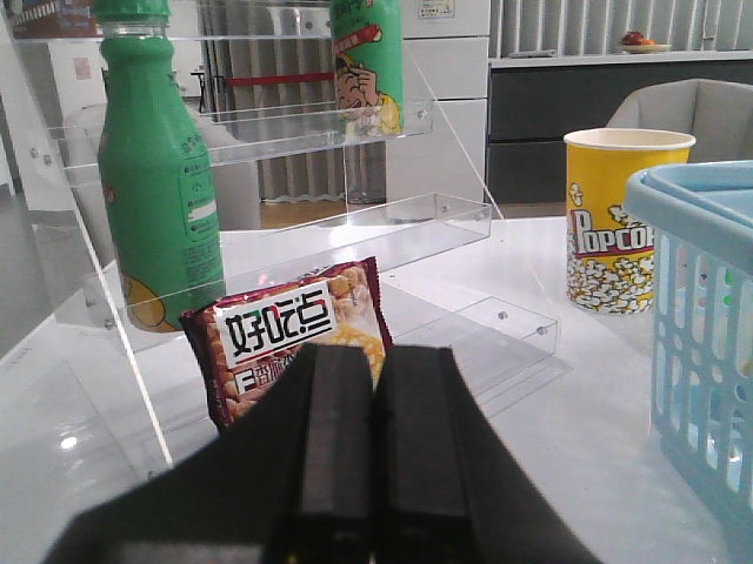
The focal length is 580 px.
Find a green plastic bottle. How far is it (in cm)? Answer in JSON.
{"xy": [155, 173], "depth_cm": 34.1}
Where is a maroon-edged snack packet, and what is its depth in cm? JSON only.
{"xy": [247, 335], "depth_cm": 35.0}
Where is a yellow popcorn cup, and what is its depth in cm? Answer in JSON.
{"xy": [610, 246], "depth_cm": 56.6}
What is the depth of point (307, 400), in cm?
9.4
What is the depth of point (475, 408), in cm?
9.5
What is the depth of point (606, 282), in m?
0.582
